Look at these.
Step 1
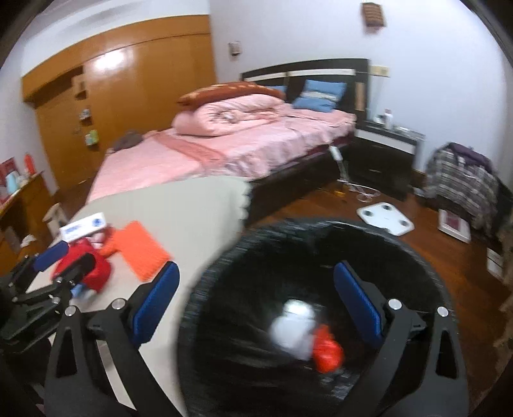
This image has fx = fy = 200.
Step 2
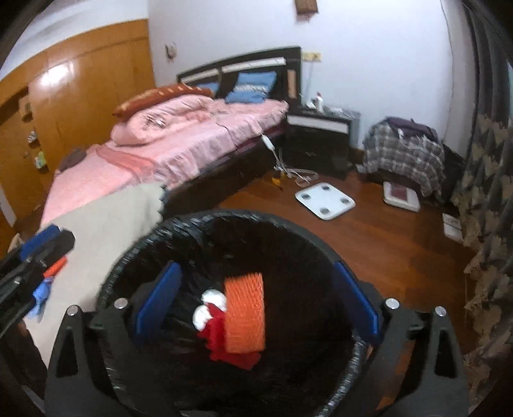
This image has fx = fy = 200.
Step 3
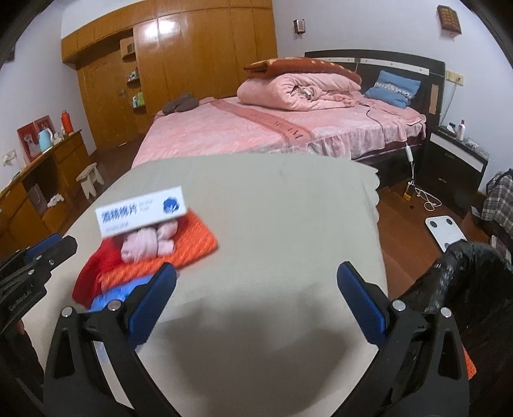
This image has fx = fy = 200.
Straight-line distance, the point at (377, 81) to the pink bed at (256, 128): 145.6 cm.
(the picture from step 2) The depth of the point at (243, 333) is 24.4 cm.
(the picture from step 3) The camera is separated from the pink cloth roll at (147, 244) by 17.9 cm.
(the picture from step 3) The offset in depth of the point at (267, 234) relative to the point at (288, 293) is 6.2 cm.
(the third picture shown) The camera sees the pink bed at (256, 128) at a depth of 77.9 cm.
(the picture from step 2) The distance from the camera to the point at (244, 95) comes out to 149.6 cm.
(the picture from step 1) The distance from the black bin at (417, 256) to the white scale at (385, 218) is 96.7 cm.
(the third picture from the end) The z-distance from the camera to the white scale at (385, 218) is 100.3 cm.
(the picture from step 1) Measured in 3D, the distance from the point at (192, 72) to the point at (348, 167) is 301.3 cm.
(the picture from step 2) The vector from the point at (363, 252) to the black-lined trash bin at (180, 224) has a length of 83.5 cm.
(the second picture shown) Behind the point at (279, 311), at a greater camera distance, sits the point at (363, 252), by 53.3 cm.
